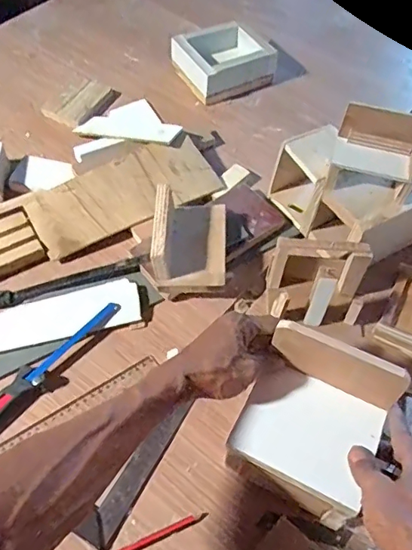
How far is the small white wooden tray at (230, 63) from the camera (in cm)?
91.9
